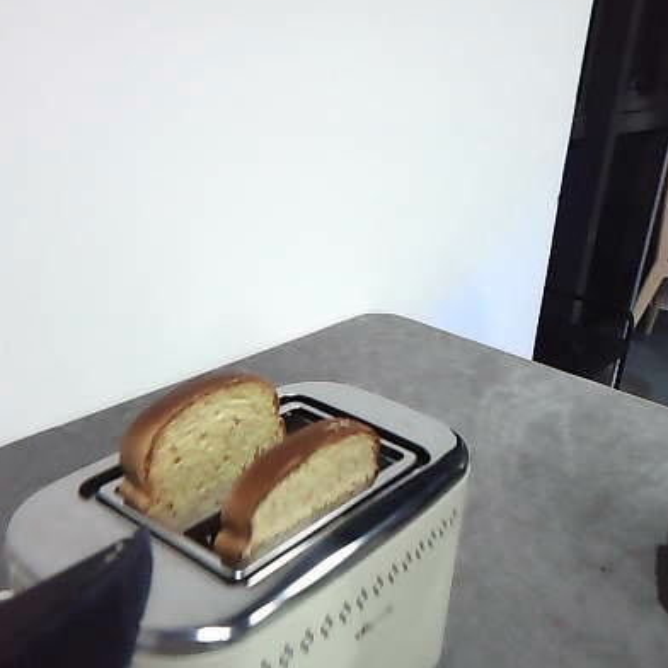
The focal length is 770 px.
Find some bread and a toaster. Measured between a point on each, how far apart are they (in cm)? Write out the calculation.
Bread: at (184, 450), depth ≈ 41.5 cm
Toaster: at (276, 660), depth ≈ 35.7 cm
Gap across the image ≈ 11.0 cm
Depth gap = 41.5 - 35.7 = 5.8 cm
Total distance = √(gap across the image² + depth gap²) = √(11.0² + 5.8²) = 12.4 cm
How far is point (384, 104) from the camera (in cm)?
106.6
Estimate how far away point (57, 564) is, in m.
0.359
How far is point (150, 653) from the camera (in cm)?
32.4
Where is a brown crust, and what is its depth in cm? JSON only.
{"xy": [268, 471], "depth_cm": 36.2}
